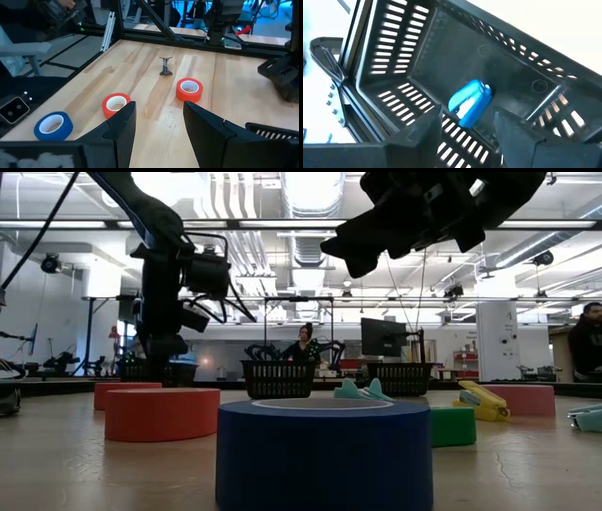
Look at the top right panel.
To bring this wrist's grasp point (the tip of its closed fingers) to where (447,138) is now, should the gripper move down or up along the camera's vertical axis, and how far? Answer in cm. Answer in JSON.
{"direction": "down", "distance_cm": 3.2}

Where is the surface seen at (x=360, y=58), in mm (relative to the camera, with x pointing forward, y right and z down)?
(212, -132, -38)

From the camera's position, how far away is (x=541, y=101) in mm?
119

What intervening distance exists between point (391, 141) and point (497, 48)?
0.10 metres

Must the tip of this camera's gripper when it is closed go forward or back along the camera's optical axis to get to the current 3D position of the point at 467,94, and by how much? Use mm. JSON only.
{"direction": "forward", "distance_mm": 21}

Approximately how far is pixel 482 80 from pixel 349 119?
229 millimetres

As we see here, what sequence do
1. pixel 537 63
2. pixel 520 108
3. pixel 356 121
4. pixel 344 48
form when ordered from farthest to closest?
1. pixel 356 121
2. pixel 344 48
3. pixel 520 108
4. pixel 537 63

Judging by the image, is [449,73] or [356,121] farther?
[356,121]

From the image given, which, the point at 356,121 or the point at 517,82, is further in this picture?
the point at 356,121

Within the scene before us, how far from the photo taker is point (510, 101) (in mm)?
130

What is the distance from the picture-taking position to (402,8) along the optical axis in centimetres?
12.8

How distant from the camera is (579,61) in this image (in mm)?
103

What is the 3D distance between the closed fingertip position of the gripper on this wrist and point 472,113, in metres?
0.02

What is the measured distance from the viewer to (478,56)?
0.13 metres

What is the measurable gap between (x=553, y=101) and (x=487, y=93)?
0.05 m

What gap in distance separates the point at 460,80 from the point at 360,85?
0.10 meters

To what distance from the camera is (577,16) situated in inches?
3.88

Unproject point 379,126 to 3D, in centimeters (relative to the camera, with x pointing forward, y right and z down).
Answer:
(20.6, -10.1, 5.6)

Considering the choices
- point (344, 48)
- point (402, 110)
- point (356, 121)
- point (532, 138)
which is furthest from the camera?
point (356, 121)

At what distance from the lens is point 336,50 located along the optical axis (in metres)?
0.23

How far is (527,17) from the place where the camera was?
0.11m

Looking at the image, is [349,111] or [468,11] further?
[349,111]

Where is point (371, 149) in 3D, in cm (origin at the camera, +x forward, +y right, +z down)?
(3.6, -2.0, 1.5)

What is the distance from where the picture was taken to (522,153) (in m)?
0.07

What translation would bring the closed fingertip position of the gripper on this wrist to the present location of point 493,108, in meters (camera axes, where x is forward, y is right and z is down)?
(0.030, 0.026, 0.002)

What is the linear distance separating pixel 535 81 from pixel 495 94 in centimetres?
3.4

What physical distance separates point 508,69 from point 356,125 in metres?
0.24
